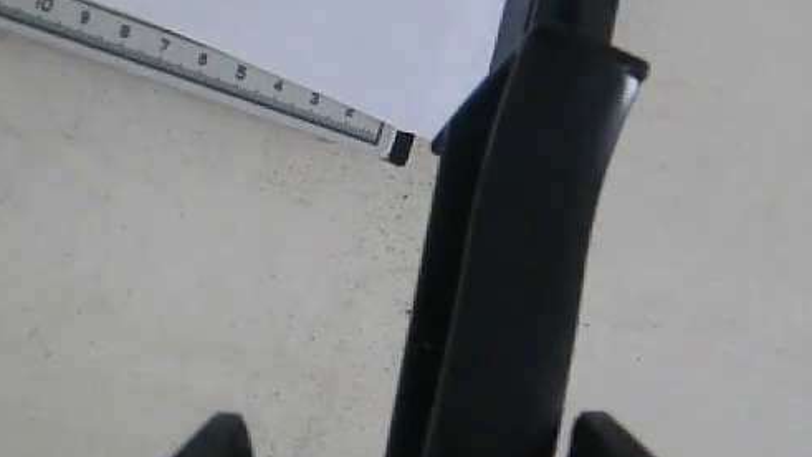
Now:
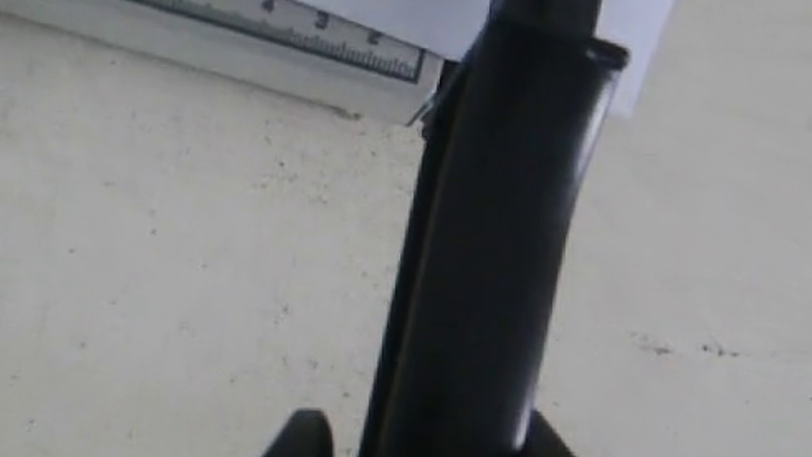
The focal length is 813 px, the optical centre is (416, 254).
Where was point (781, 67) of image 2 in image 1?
[642, 122]
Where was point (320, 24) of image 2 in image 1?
[313, 101]
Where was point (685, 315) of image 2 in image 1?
hidden
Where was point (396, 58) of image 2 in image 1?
[363, 128]
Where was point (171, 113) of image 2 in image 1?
[197, 131]
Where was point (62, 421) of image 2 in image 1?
[112, 345]
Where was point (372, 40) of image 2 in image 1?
[348, 114]
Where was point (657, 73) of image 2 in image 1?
hidden
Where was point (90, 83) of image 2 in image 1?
[138, 106]
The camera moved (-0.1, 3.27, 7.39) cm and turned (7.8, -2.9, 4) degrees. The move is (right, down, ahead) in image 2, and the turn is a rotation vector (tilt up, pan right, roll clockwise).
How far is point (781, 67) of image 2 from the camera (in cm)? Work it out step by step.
Same point in image 1: (642, 122)
Lens distortion: small
With the camera's turn undone = (642, 122) rotated by (-7.8, 2.9, -4) degrees = (678, 216)
Shift in y = 216 - 67 = 149 px
Pixels from centre = 216 - 254 = -38 px
Depth = (focal length × move down - pixels from centre × move ahead) / shift = (813 × 3.27 - (-38) × 7.39) / 149 = (2658.51 - (-280.82)) / 149 = 2939.33 / 149 = 19.7 cm
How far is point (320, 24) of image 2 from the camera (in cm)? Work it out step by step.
Same point in image 1: (313, 101)
Lens distortion: small
With the camera's turn undone = (313, 101) rotated by (-7.8, 2.9, -4) degrees = (350, 220)
Shift in y = 220 - 24 = 196 px
Pixels from centre = 220 - 254 = -34 px
Depth = (focal length × move down - pixels from centre × move ahead) / shift = (813 × 3.27 - (-34) × 7.39) / 196 = (2658.51 - (-251.26)) / 196 = 2909.77 / 196 = 14.8 cm
